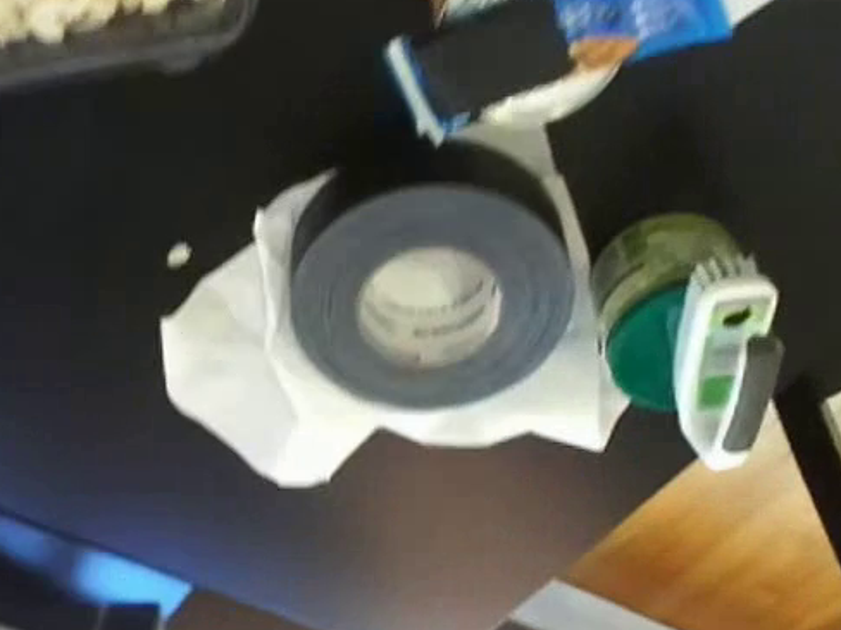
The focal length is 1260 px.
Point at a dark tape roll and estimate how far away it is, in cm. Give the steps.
Pixel: (450, 205)
Opposite edges: (290, 313), (562, 242)
Span in pixels = √((562 - 290)² + (313 - 242)²) = 281 px
Actual span ≈ 14.9 cm
Distance = focal length × actual span / span in pixels = 1260 × 14.9 / 281 = 66.8 cm
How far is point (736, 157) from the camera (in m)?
0.666
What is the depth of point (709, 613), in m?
1.999
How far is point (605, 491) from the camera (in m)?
0.850
